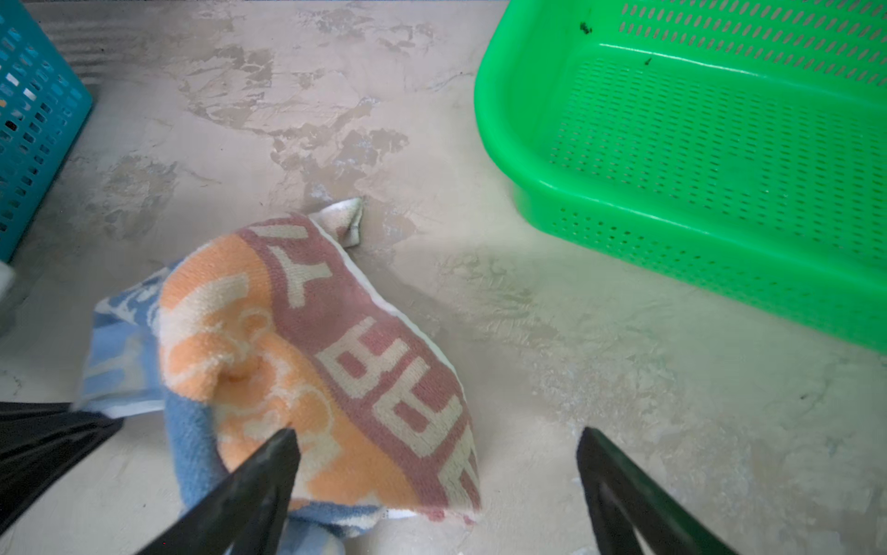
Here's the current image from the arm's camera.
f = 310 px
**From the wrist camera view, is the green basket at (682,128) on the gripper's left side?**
nope

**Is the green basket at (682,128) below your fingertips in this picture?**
nope

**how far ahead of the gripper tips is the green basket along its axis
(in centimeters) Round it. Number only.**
22

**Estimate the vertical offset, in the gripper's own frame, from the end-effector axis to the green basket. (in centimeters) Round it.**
up: 7

